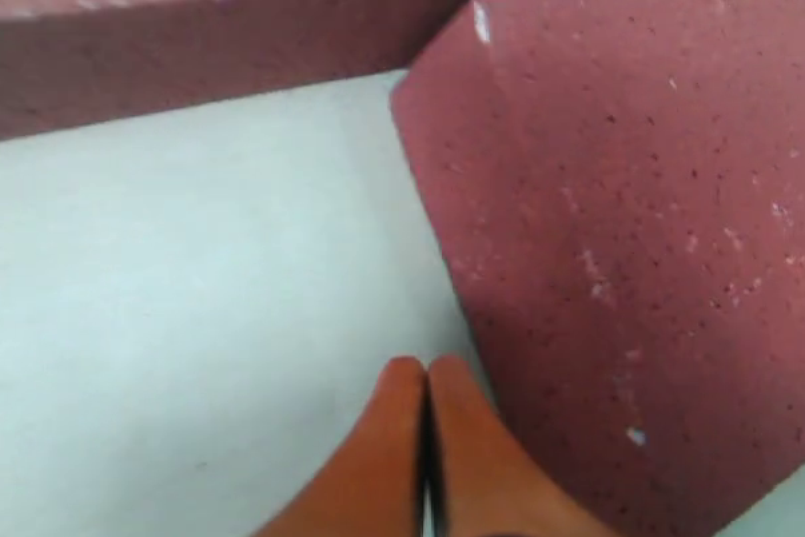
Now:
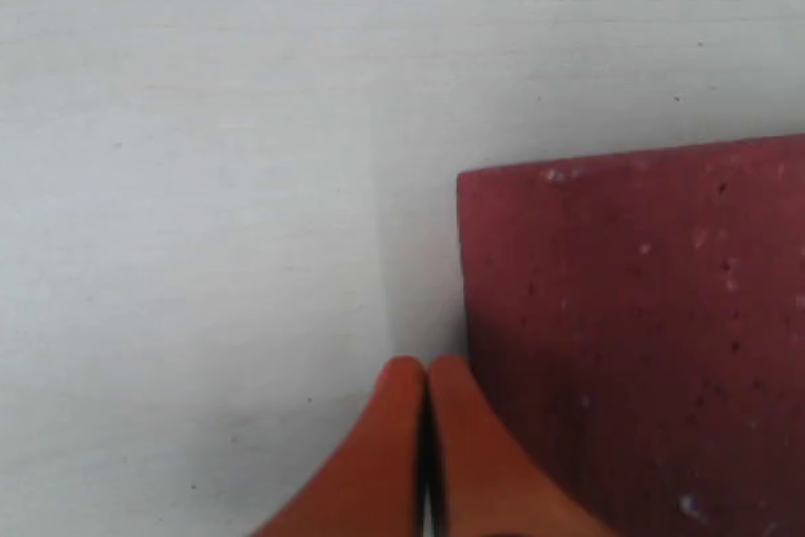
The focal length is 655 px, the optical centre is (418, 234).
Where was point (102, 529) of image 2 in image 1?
out of view
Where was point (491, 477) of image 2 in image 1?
on the gripper
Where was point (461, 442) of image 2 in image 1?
on the gripper
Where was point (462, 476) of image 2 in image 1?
on the gripper
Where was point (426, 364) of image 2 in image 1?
on the gripper
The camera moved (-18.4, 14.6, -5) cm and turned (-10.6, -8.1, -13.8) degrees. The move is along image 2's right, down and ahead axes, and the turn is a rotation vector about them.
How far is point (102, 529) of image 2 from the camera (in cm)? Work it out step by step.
Match in image 1: out of view, so can't triangulate
Depth by eye ≈ 13.7 cm
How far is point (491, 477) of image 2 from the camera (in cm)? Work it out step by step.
Match in image 1: it moves with the camera, so can't triangulate
Depth by eye ≈ 7.8 cm
